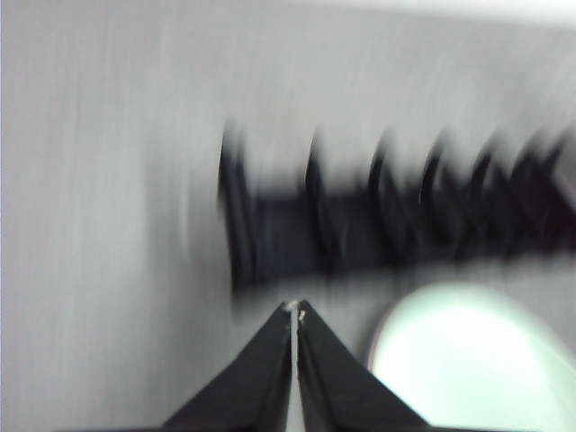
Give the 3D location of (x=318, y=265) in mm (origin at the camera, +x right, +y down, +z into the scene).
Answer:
(22, 45, 380)

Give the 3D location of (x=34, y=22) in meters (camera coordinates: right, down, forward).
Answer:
(-0.316, -0.236, 0.495)

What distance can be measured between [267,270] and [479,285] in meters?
0.23

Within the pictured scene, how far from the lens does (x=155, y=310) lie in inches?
13.29

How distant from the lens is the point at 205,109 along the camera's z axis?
48.4 cm

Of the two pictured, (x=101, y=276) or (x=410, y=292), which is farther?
(x=410, y=292)

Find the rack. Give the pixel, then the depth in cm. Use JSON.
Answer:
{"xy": [361, 233], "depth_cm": 41.4}

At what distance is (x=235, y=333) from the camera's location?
1.122 feet

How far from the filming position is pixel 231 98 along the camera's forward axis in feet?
1.65

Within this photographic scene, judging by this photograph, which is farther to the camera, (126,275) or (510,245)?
(510,245)

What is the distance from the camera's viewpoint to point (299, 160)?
471mm

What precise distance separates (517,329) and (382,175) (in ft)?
0.65

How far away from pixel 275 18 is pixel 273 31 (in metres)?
0.03

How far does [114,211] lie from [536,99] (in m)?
0.64

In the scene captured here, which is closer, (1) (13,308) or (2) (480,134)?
(1) (13,308)

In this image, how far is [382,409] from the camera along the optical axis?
7.0 centimetres

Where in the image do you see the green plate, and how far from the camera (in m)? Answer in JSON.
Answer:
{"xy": [468, 361], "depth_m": 0.368}

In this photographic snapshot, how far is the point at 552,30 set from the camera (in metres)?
0.78

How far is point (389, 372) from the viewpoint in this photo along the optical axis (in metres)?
0.33
